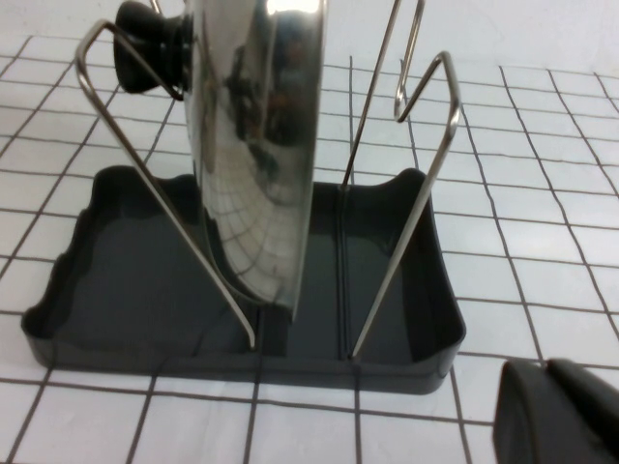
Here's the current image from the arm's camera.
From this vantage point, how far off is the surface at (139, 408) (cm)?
33.0 centimeters.
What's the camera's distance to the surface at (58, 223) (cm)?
44.9 centimeters.
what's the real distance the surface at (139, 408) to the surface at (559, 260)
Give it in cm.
32.2 centimeters.
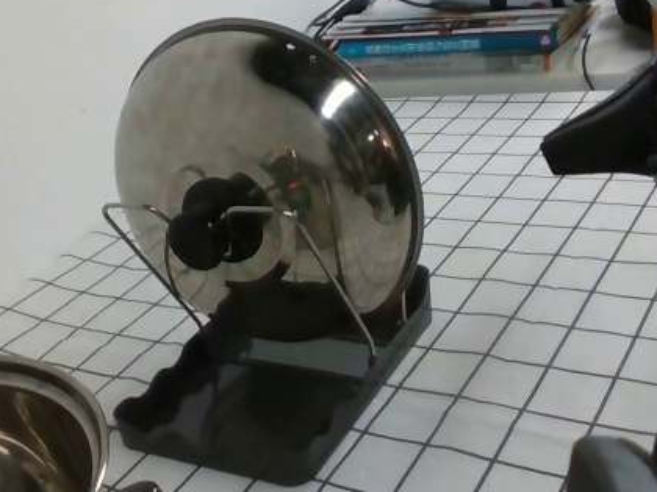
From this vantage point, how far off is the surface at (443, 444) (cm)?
53.7 centimeters.
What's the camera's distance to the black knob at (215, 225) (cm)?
52.8 centimeters.
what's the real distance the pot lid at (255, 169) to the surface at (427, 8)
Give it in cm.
73.7 centimeters.
